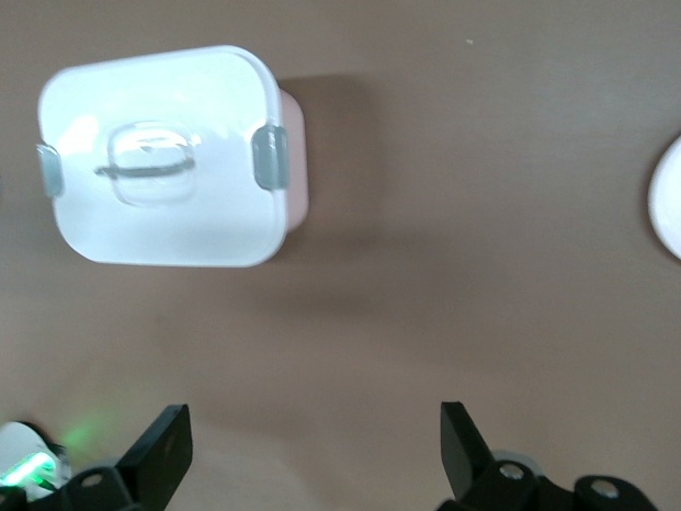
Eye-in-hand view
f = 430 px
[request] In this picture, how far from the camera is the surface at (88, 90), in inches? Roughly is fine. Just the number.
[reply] 20
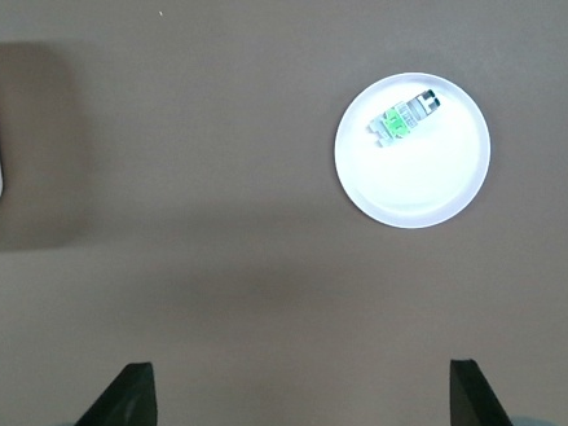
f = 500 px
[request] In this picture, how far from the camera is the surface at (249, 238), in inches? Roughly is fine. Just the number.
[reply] 25
